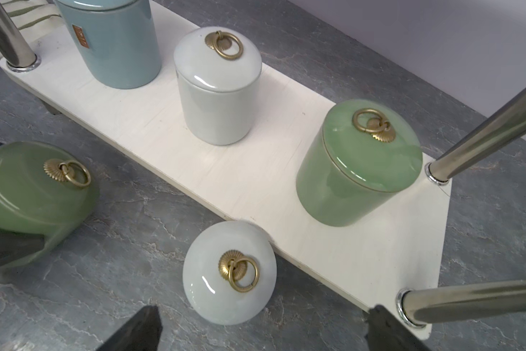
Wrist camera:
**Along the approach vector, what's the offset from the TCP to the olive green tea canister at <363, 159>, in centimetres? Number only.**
10

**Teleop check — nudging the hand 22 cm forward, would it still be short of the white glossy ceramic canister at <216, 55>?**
No

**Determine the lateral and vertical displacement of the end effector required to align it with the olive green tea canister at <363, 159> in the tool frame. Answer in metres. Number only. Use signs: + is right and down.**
+0.07, -0.03

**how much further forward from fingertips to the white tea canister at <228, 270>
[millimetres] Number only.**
72

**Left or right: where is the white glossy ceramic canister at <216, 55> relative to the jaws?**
left

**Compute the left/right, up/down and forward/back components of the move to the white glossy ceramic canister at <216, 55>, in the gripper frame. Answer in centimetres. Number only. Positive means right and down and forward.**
-4, -9, +15

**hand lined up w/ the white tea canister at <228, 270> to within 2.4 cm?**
No

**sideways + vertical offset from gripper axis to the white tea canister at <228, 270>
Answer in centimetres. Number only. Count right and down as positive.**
-2, +5

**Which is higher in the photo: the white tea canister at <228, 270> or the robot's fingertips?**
The white tea canister at <228, 270>

